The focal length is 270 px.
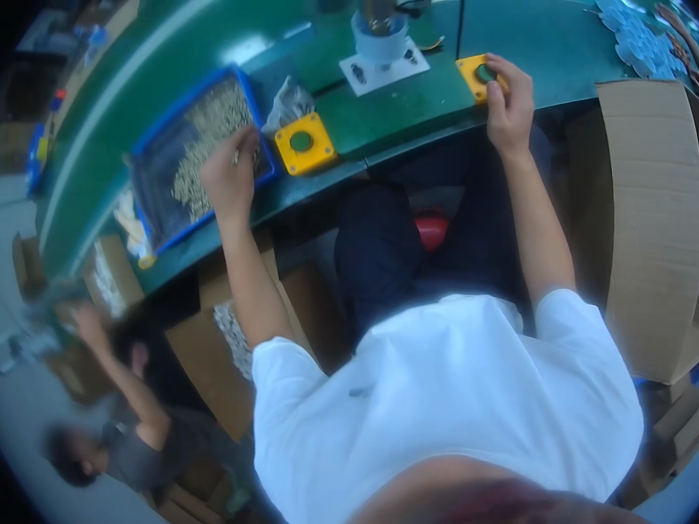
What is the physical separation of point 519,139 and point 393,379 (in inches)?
14.11

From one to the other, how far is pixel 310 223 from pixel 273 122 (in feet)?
2.62

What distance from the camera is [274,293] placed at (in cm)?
43.6

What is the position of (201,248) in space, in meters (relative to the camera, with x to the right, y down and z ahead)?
(-0.282, -0.026, 0.458)

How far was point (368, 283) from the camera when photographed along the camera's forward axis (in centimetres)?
48.9

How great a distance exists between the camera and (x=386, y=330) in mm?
440

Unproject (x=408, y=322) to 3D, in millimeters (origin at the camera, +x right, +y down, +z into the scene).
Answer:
(95, 100, 427)

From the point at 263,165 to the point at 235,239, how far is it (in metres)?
0.12

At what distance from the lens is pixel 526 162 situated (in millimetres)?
299

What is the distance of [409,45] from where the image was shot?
0.25 metres

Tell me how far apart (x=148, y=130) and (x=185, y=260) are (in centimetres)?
30.6

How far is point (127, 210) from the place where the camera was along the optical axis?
1.467 ft

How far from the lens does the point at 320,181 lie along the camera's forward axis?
0.38 m

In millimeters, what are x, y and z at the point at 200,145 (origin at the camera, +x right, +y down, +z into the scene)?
(-269, -206, 393)

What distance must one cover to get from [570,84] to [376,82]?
363 millimetres

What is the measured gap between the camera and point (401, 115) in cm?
28.4

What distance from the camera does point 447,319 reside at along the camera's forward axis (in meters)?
0.39

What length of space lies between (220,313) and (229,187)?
2.623 feet
